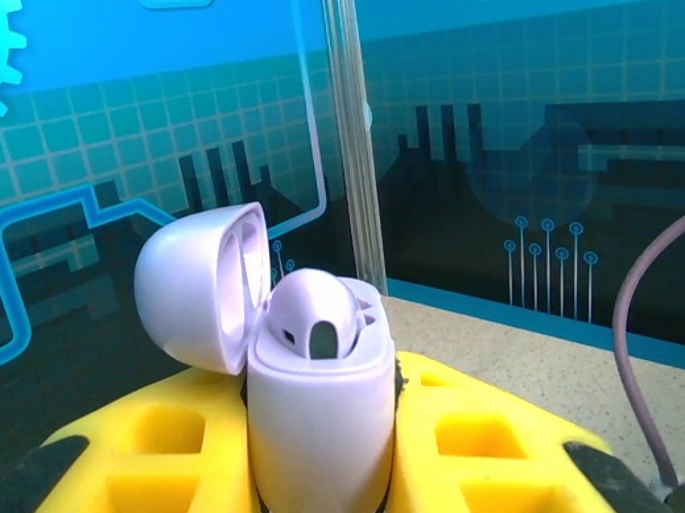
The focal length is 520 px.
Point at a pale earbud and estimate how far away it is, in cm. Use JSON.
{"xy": [312, 314], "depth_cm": 6.4}
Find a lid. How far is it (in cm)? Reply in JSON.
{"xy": [203, 268], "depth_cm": 6.6}
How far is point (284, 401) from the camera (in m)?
0.06
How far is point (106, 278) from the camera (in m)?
0.59
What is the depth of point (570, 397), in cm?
55.6
